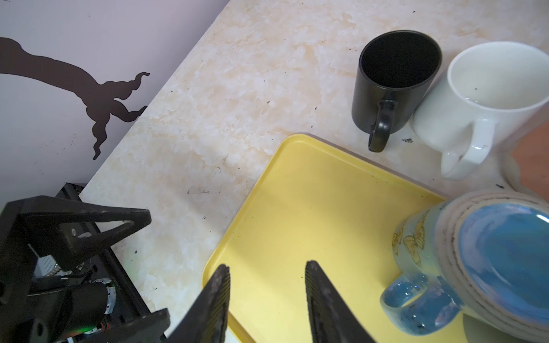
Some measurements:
Relative to the black mug at (401, 59), is the gripper on the left side? Reply YES or NO.
YES
Left or right: in which direction does the white mug at (492, 91) need to move to be horizontally centred, with the camera kept still?
left
in the picture, is the white mug at (492, 91) down or up relative to the yellow tray at (324, 207)?
up
Which horizontal direction in the frame leads the white mug at (492, 91) to the yellow tray at (324, 207)?
left
